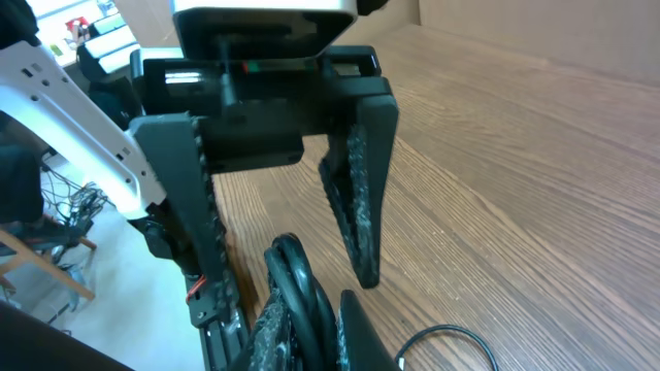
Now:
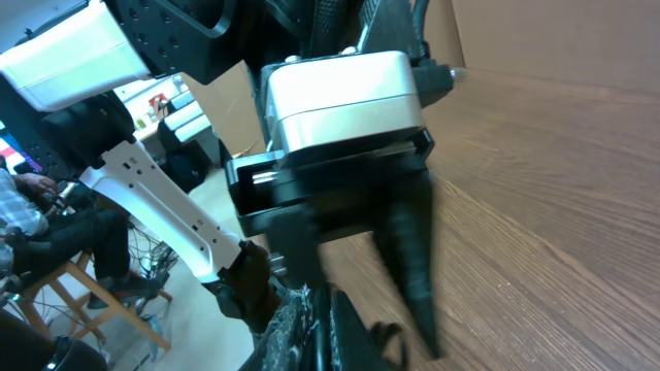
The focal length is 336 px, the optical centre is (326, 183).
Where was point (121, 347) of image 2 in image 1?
[34, 297]
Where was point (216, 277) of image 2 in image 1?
[144, 213]
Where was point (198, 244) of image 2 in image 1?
[123, 175]
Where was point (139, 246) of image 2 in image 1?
[56, 191]
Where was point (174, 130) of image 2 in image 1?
[98, 58]
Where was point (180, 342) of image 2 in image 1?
[106, 291]
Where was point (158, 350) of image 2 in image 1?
[79, 300]
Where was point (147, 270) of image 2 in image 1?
[67, 217]
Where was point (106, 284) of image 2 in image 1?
[14, 230]
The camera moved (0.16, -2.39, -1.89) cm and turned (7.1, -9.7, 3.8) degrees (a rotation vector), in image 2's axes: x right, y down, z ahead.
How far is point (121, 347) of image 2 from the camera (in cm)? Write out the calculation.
Same point in image 1: (34, 297)
Lens distortion: small
With the camera's turn undone = (34, 297) rotated by (-7.1, 9.7, -3.8) degrees = (119, 345)
Shift in x = 119 - 121 = -2 px, too small to triangulate
Depth ≈ 178.0 cm
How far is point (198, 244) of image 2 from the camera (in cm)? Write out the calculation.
Same point in image 1: (123, 175)
Lens distortion: small
With the camera's turn undone = (123, 175) rotated by (-7.1, 9.7, -3.8) degrees = (194, 226)
Shift in y = 226 - 244 = -18 px
Pixels from centre = 226 - 183 = 43 px
Depth = (focal length × move down - pixels from centre × move ahead) / shift = (336 × (-2.39) - 43 × (-1.89)) / (-18) = (-803.04 - (-81.27)) / (-18) = -721.77 / (-18) = 40.1 cm
